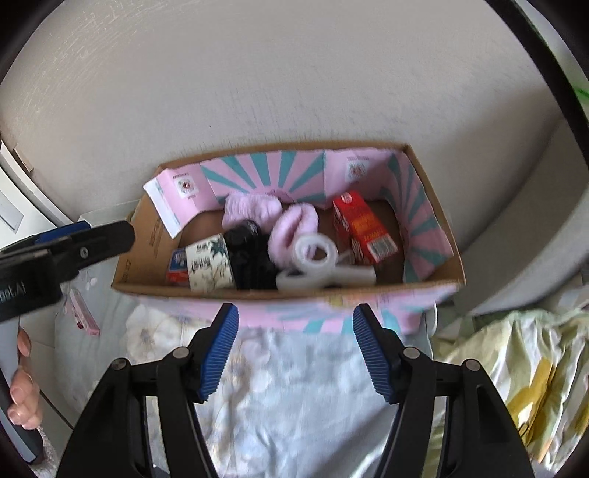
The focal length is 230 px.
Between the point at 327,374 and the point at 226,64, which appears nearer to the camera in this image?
the point at 226,64

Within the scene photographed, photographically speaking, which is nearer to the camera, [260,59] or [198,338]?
[198,338]

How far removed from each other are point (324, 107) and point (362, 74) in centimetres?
5.1

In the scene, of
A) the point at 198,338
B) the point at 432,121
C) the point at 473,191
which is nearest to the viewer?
the point at 198,338

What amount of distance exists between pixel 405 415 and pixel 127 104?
31.1cm

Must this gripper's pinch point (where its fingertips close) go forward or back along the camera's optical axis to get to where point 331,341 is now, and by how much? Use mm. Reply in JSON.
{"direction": "forward", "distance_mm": 80}

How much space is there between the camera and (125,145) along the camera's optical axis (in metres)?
0.20

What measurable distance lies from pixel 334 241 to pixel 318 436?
0.21 m

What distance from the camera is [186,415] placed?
4.5cm

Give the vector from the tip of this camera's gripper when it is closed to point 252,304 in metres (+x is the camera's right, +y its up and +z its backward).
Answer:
(-0.030, -0.002, -0.019)

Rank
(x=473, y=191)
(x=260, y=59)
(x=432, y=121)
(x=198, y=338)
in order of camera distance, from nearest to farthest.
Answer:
(x=198, y=338), (x=260, y=59), (x=432, y=121), (x=473, y=191)

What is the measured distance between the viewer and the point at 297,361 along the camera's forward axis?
0.664 ft

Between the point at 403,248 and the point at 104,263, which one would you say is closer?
the point at 403,248

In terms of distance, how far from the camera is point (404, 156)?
208mm

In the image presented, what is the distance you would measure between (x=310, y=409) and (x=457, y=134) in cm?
33.6

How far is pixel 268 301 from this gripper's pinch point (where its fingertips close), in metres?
0.02

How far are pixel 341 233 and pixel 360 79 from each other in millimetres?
162

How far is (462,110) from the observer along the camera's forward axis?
0.16m

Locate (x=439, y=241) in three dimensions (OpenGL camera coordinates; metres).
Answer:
(0.122, 0.006, -0.164)

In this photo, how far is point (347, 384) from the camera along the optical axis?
0.19 meters

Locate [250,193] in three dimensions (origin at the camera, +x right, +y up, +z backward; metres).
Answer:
(-0.053, 0.065, -0.258)

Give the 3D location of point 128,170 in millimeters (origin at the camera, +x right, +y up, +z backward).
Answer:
(-226, 105, -231)

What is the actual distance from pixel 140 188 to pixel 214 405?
0.29 metres

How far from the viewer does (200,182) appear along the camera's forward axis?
241mm

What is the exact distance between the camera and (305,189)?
249mm

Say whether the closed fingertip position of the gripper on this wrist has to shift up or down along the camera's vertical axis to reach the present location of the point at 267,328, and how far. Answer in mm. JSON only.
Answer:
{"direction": "down", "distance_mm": 44}

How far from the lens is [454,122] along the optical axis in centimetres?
17.5
